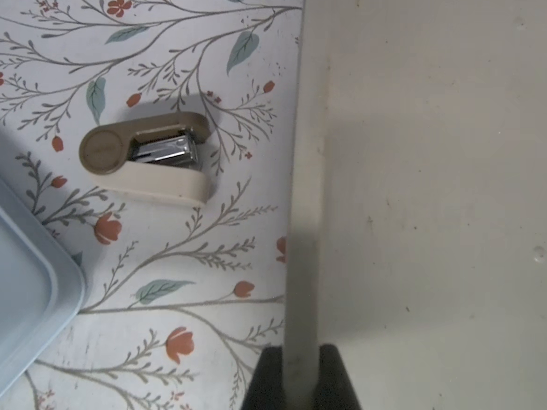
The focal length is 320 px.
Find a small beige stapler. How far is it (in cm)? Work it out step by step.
Location: (138, 155)
Edge pixels: (80, 158), (197, 158)
Apparent size = 197 - 80 = 117 px
Physical size ~ 5.9 cm
Depth = focal length * physical size / apparent size = 320 * 5.9 / 117 = 16.1 cm
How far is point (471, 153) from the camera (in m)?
0.13
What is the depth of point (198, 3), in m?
0.22
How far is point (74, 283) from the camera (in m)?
0.16
